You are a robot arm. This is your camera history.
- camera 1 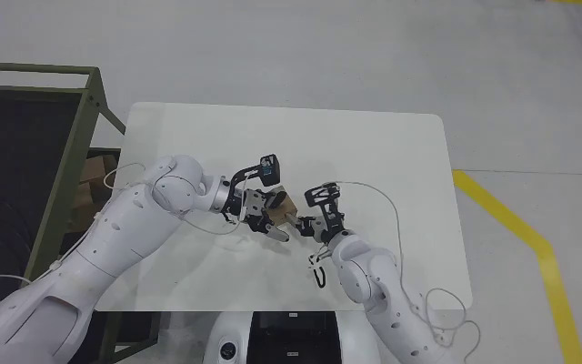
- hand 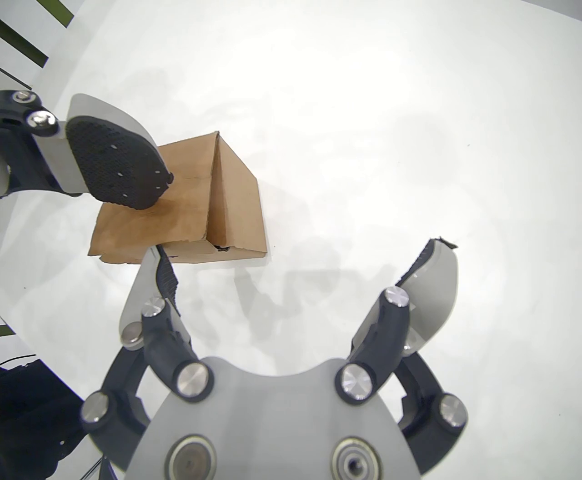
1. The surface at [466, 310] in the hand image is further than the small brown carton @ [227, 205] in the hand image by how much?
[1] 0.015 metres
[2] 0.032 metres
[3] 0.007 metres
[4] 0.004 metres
[2] 0.032 metres
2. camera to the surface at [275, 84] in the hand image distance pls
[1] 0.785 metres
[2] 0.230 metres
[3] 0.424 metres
[2] 0.230 metres
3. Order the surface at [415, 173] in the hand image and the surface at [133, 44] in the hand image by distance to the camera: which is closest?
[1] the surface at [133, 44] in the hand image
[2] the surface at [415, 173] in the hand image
[2] the surface at [415, 173] in the hand image
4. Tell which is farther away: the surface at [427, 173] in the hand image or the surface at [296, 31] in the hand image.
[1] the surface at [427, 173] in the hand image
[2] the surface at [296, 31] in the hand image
[2] the surface at [296, 31] in the hand image
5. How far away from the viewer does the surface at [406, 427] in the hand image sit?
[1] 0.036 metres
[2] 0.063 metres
[2] 0.063 metres
